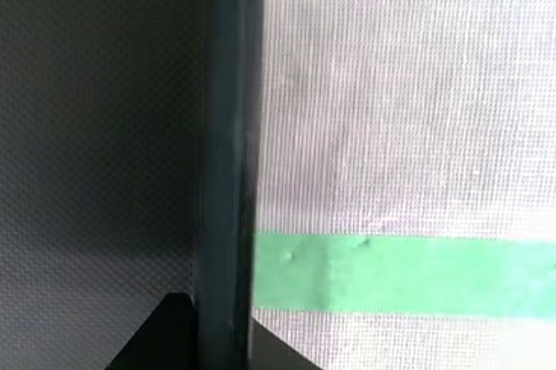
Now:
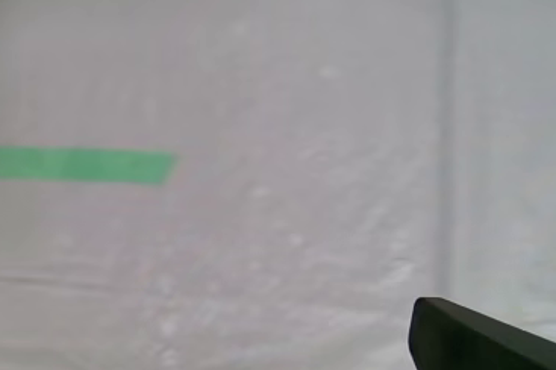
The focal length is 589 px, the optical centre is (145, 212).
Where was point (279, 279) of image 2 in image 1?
out of view
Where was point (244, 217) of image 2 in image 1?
out of view
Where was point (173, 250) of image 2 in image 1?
out of view
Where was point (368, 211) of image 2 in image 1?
out of view
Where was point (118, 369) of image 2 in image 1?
out of view
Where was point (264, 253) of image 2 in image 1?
out of view
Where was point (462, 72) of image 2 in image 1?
out of view
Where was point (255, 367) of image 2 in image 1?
out of view
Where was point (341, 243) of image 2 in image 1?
out of view
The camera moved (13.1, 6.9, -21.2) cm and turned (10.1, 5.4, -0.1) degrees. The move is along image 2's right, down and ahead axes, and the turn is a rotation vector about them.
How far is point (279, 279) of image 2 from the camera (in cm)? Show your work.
Same point in image 1: out of view, so can't triangulate
Estimated depth ≈ 34.6 cm
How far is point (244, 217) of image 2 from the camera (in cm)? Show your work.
Same point in image 1: out of view, so can't triangulate
Estimated depth ≈ 34.7 cm
